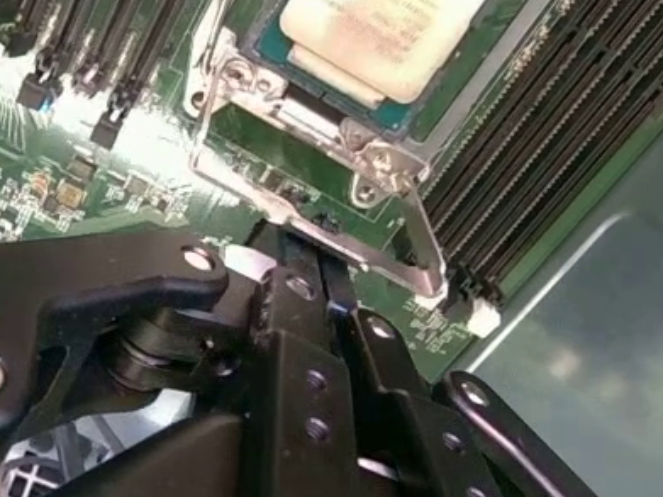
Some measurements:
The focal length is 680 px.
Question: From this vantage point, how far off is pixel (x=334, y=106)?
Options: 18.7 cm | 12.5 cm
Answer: 18.7 cm

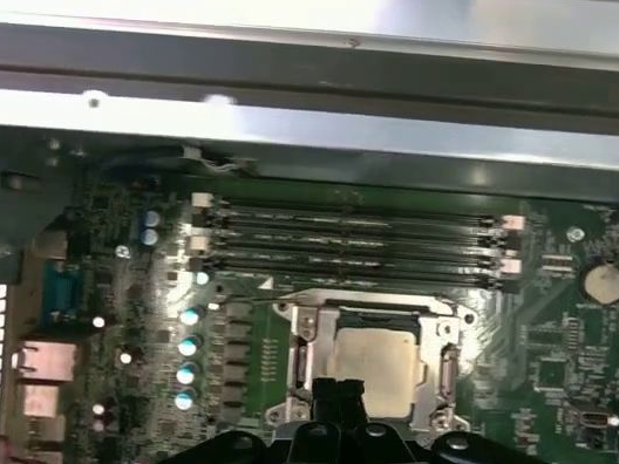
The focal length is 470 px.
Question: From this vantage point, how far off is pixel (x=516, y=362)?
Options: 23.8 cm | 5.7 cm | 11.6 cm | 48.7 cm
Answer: 23.8 cm

